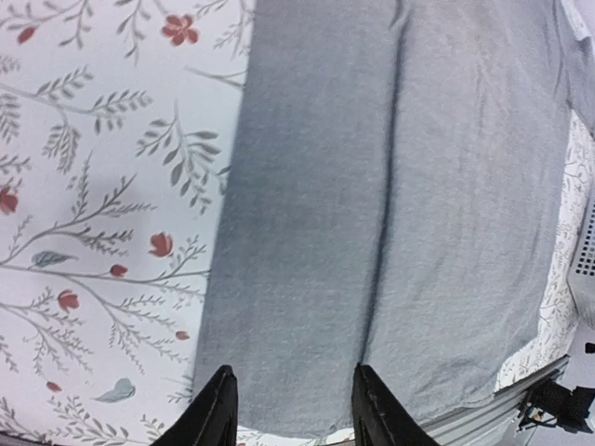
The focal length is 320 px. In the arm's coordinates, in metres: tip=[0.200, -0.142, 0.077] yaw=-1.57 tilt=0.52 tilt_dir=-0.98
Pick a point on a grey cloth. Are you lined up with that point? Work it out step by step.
Grey cloth: pixel (463, 164)
Going straight down, the gripper lands at: (234, 298)
Offset right in the image ≈ 0.175 m
Offset up in the image ≈ 0.071 m
Image right, in the arm's axes = (cos(yaw), sin(yaw)) = (cos(-1.57), sin(-1.57)) = (0.001, -1.000)
Image up, in the arm's axes = (-sin(yaw), cos(yaw)) = (1.000, 0.001)
Move = offset right · image right + offset up · image up = 0.175 · (0.001, -1.000) + 0.071 · (1.000, 0.001) = (0.071, -0.175) m
Goal = tip + move = (0.200, -0.142) + (0.071, -0.175) = (0.271, -0.317) m
Length of the move = √(0.071² + (-0.175)²) = 0.189 m
Lined up (within 0.02 m)? 0.189 ≥ 0.02, so no
